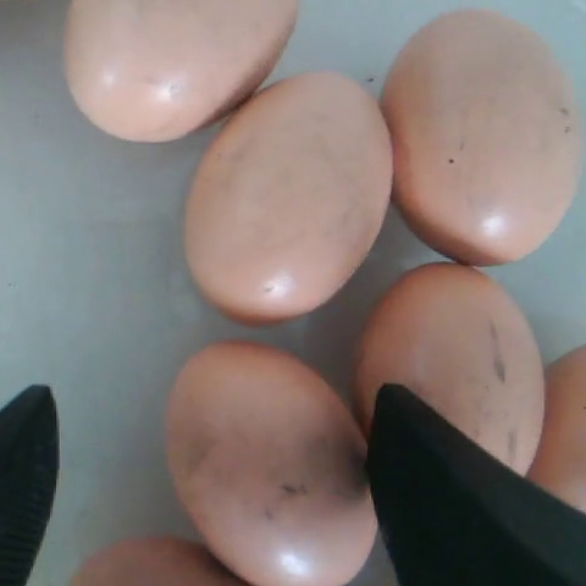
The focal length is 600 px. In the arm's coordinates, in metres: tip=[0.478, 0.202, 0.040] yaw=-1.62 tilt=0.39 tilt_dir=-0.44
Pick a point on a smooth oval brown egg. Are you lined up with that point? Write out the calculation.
Smooth oval brown egg: at (446, 335)
Going straight down, the gripper lands at: (217, 427)
Error right in the picture ≈ 0.049 m
Error up in the picture ≈ 0.018 m
Picture right, in the arm's axes = (cos(yaw), sin(yaw)) = (cos(-1.62), sin(-1.62)) = (-0.049, -0.999)
Picture up, in the arm's axes = (-sin(yaw), cos(yaw)) = (0.999, -0.049)
Move = error right × picture right + error up × picture up = 0.049 × (-0.049, -0.999) + 0.018 × (0.999, -0.049) = (0.016, -0.050) m
Goal = tip + move = (0.478, 0.202) + (0.016, -0.050) = (0.494, 0.152) m
Distance to move = √(0.016² + (-0.050)²) = 0.052 m
Lined up (within 0.02 m)? 0.052 ≥ 0.02, so no
